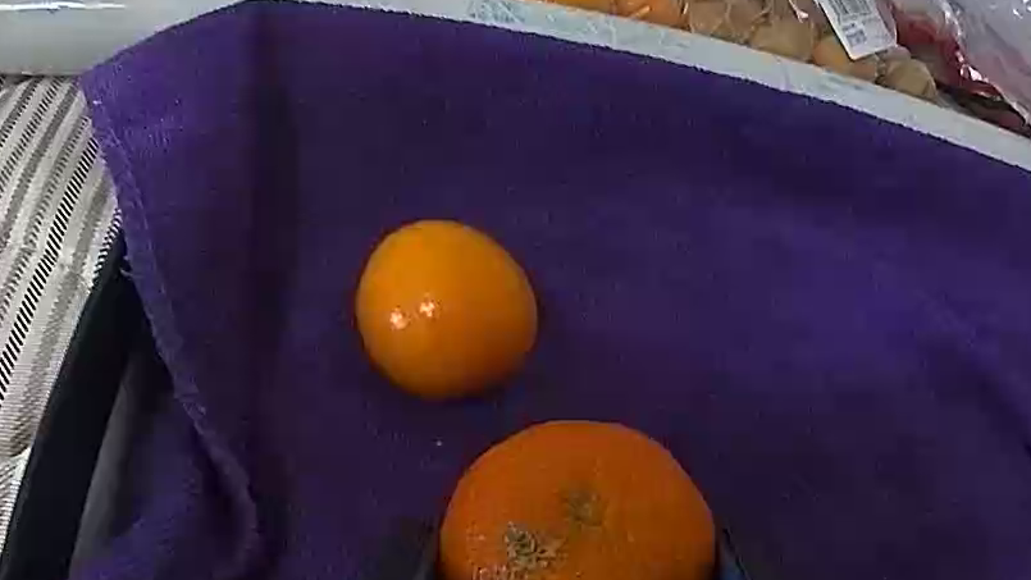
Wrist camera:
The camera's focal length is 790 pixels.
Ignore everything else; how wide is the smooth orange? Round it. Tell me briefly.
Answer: My estimate is 3 centimetres.
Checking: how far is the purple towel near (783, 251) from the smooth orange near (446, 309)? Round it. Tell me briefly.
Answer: I'd say 11 centimetres.
